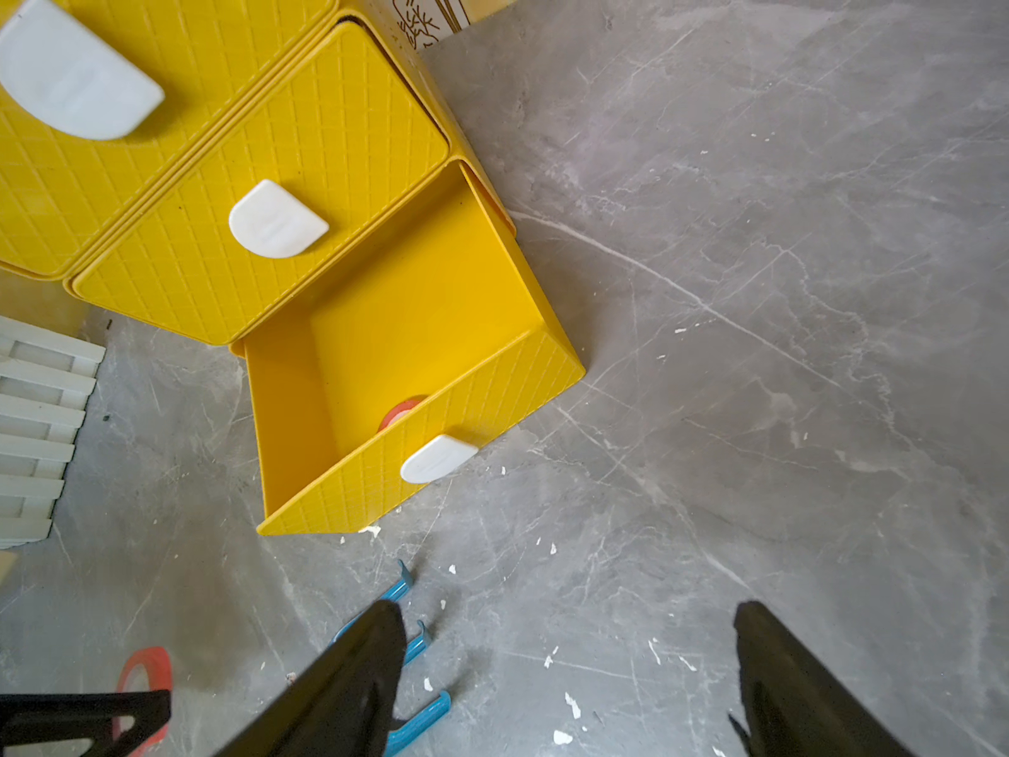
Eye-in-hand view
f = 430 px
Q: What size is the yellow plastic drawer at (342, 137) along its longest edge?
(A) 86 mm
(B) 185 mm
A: B
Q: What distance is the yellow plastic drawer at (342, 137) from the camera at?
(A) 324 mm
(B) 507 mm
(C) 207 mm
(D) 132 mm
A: C
